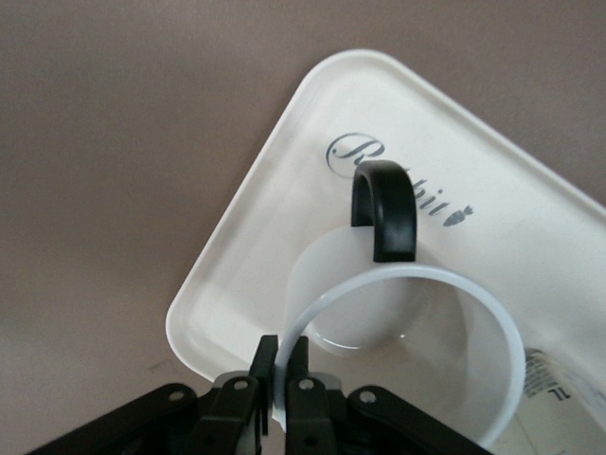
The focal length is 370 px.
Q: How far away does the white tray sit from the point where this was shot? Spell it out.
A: Twenty centimetres
